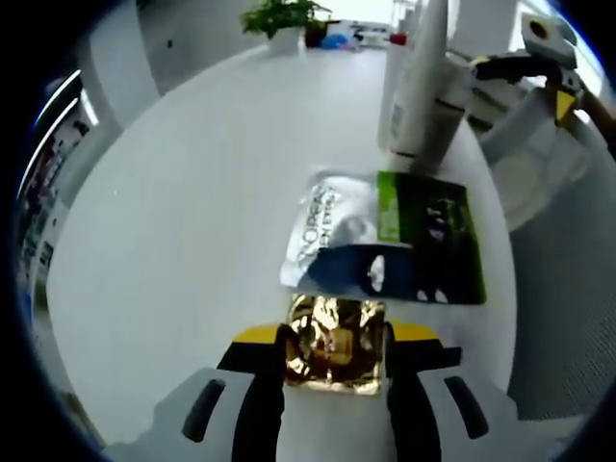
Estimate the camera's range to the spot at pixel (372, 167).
About 0.190 m.
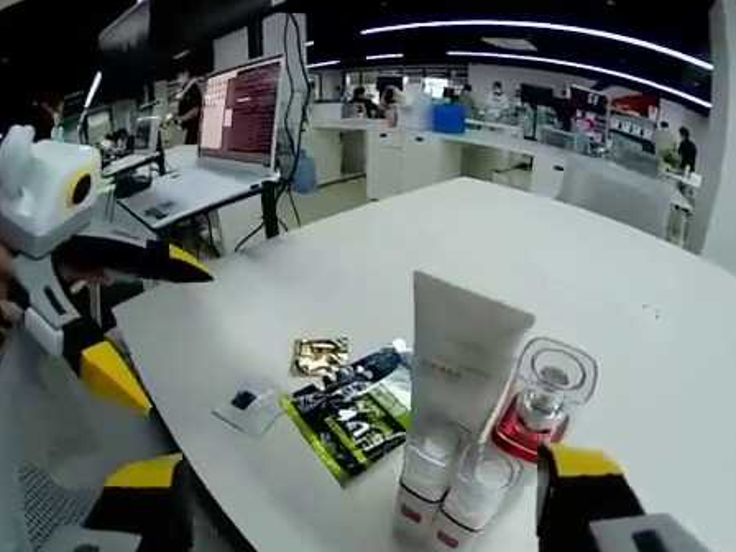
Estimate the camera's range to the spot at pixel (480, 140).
About 2.442 m.
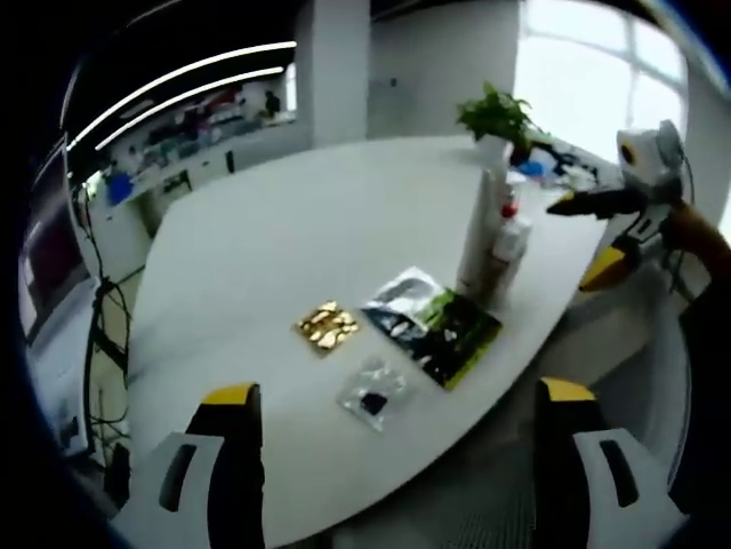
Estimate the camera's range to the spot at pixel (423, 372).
About 0.246 m.
